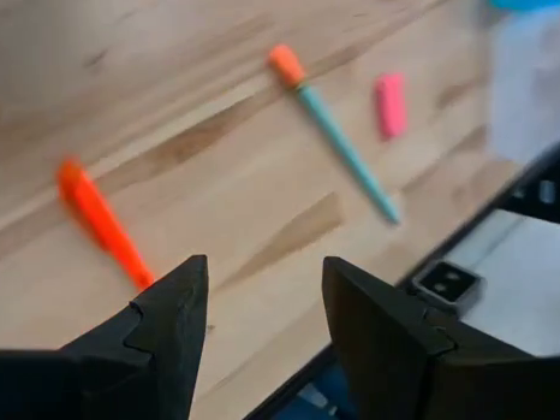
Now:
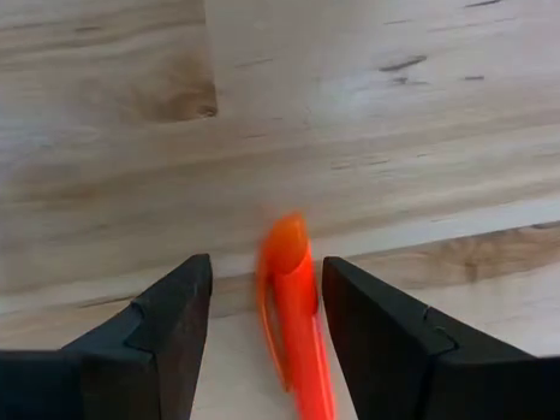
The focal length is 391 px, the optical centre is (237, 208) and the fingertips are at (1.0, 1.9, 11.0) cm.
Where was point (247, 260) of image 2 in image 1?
[51, 191]
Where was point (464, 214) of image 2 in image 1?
[163, 128]
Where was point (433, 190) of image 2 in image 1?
[140, 120]
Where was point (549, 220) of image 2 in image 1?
[207, 117]
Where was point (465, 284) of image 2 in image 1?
[180, 164]
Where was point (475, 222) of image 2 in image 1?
[169, 130]
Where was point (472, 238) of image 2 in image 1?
[172, 139]
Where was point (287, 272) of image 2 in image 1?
[78, 191]
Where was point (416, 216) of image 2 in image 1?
[137, 137]
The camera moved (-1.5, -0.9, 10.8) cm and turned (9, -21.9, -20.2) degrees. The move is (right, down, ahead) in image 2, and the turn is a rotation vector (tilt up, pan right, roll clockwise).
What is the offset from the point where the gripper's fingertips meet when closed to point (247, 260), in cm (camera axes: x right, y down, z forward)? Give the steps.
In image 1: (51, 191)
Lens distortion: small
With the camera's turn undone = (51, 191) rotated by (-9, 21.9, 20.2) degrees = (216, 218)
Shift in y = 218 - 260 = -42 px
Pixels from centre = 218 - 208 = 10 px
Depth = (focal length × move down - pixels from centre × move ahead) / shift = (391 × (-0.9) - 10 × 10.8) / (-42) = (-351.9 - 108) / (-42) = -459.9 / (-42) = 10.9 cm
Right of the camera = (x - centre x) × depth / focal length = (247 - 237) × 10.9 / 391 = 0.3 cm
Down from the camera = (y - centre y) × depth / focal length = (260 - 208) × 10.9 / 391 = 1.4 cm
Offset = (right, down, depth) - fingertips = (0.3, 1.4, 10.9) - (1.0, 1.9, 11.0) = (-0.7, -0.5, -0.1) cm
Would closing now pinch that exact spot? yes
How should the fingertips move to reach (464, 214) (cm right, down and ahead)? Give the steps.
In image 1: (163, 128)
Lens distortion: small
With the camera's turn undone = (163, 128) rotated by (-9, 21.9, 20.2) degrees = (333, 195)
Shift in x = 333 - 464 = -131 px
Pixels from centre = 333 - 237 = 96 px
Depth = (focal length × move right - pixels from centre × move ahead) / shift = (391 × (-1.5) - 96 × 10.8) / (-131) = (-586.5 - 1036.8) / (-131) = -1623.3 / (-131) = 12.4 cm
Right of the camera = (x - centre x) × depth / focal length = (464 - 237) × 12.4 / 391 = 7.2 cm
Down from the camera = (y - centre y) × depth / focal length = (214 - 208) × 12.4 / 391 = 0.2 cm
Offset = (right, down, depth) - fingertips = (7.2, 0.2, 12.4) - (1.0, 1.9, 11.0) = (6.2, -1.7, 1.4) cm
Would closing now pinch that exact spot? no
